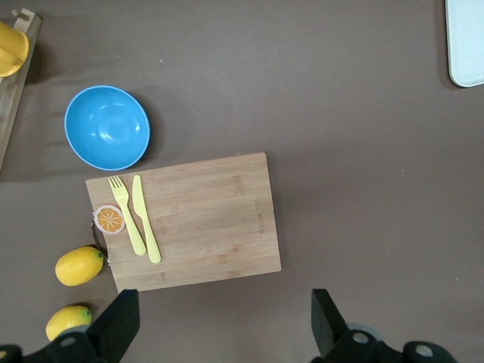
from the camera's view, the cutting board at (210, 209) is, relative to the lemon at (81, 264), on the right.
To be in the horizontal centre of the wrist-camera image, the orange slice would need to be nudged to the right.
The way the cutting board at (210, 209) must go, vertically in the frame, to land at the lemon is down.
